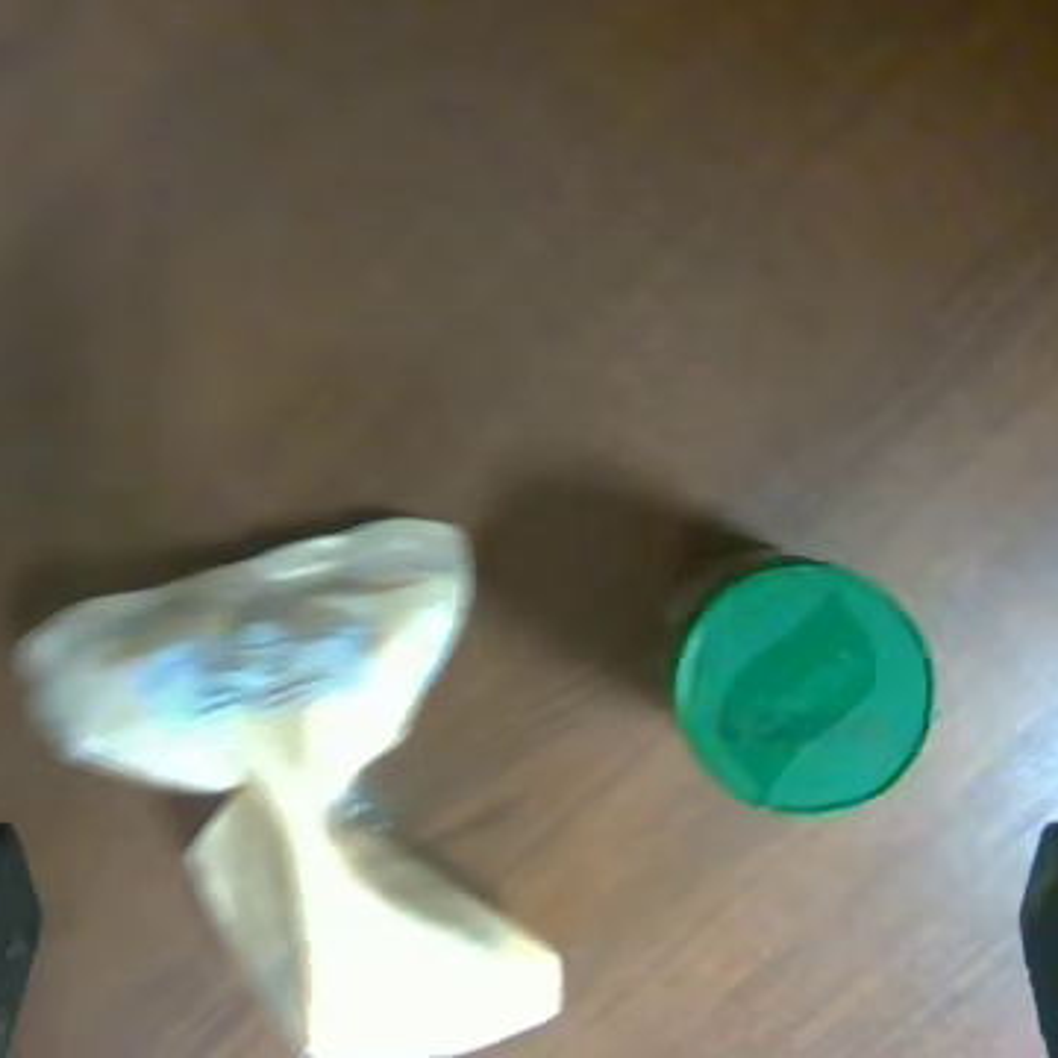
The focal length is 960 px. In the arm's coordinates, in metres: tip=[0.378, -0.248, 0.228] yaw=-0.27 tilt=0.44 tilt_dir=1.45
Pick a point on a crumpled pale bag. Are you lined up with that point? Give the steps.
Crumpled pale bag: pixel (298, 736)
Going straight down, the gripper lands at: (588, 628)
Gap right in the image ≈ -0.079 m
Gap up in the image ≈ -0.023 m
Image right, in the arm's axes = (cos(yaw), sin(yaw)) = (cos(-0.27), sin(-0.27)) = (0.964, -0.267)
Image up, in the arm's axes = (-sin(yaw), cos(yaw)) = (0.267, 0.964)
Move = gap right × image right + gap up × image up = -0.079 × (0.964, -0.267) + (-0.023) × (0.267, 0.964) = (-0.082, -0.001) m
Target = tip + move = (0.378, -0.248) + (-0.082, -0.001) = (0.296, -0.249) m
Distance to move = √((-0.082)² + (-0.001)²) = 0.082 m
Lined up (within 0.02 m)? 0.082 ≥ 0.02, so no
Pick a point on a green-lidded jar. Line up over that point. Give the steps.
Green-lidded jar: pixel (797, 683)
Going straight down, the gripper lands at: (588, 628)
Gap right in the image ≈ 0.055 m
Gap up in the image ≈ -0.005 m
Image right, in the arm's axes = (cos(yaw), sin(yaw)) = (cos(-0.27), sin(-0.27)) = (0.964, -0.267)
Image up, in the arm's axes = (-sin(yaw), cos(yaw)) = (0.267, 0.964)
Move = gap right × image right + gap up × image up = 0.055 × (0.964, -0.267) + (-0.005) × (0.267, 0.964) = (0.052, -0.020) m
Target = tip + move = (0.378, -0.248) + (0.052, -0.020) = (0.430, -0.268) m
Distance to move = √(0.052² + (-0.020)²) = 0.056 m
Lined up before the move (within 0.02 m)? 0.056 ≥ 0.02, so no
